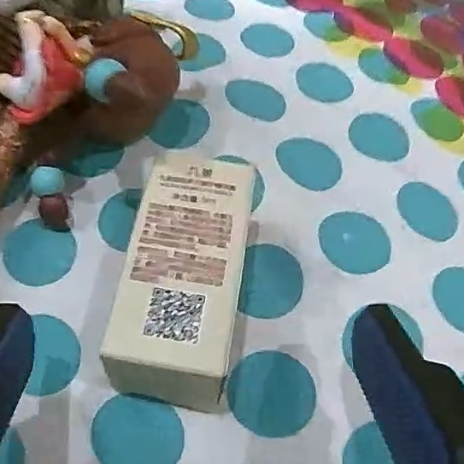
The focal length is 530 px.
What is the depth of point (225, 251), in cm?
12.8
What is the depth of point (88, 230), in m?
0.166
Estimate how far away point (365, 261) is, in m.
0.158
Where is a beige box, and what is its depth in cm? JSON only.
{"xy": [168, 340], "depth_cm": 11.3}
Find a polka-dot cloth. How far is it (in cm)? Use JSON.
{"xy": [406, 101], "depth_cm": 20.6}
